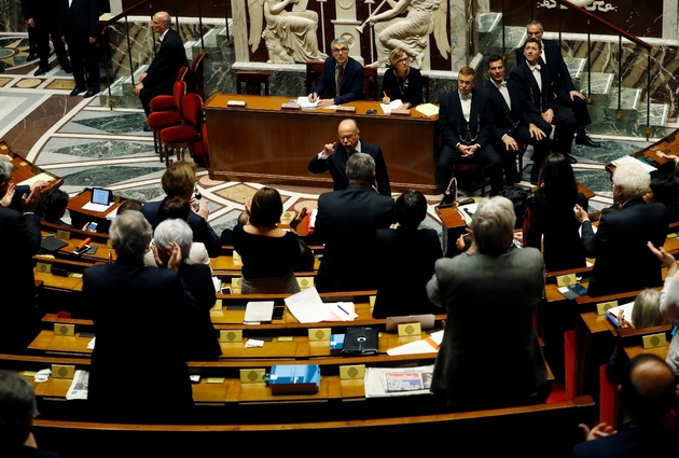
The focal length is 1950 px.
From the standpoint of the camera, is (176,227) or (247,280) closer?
(176,227)

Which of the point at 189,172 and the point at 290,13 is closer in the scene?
the point at 189,172

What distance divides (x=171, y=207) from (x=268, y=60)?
427 inches

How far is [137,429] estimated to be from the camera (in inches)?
273

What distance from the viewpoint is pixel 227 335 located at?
9.26 meters

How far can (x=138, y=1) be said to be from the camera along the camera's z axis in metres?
23.3

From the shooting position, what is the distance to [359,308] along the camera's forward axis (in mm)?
9937

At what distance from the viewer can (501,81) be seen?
16609 millimetres

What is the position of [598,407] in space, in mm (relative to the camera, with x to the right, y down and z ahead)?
(1237, 854, 9305)

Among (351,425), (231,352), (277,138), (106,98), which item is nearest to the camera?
(351,425)

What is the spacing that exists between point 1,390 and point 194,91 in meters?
14.0

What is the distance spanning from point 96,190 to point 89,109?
832 cm

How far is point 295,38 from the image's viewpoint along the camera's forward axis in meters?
19.7

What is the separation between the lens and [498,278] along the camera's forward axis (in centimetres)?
712

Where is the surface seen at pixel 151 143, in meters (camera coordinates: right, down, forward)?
(-1.93, -0.87, 20.00)

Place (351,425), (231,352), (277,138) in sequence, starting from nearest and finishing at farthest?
(351,425) → (231,352) → (277,138)

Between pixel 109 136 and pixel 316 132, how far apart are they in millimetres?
3922

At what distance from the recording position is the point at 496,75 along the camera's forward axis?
16375mm

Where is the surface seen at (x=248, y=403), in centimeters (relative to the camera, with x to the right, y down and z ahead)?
(-38, 72, 808)

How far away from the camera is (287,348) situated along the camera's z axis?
9.07 metres

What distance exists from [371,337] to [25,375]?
1.57 metres

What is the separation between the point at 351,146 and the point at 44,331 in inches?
185
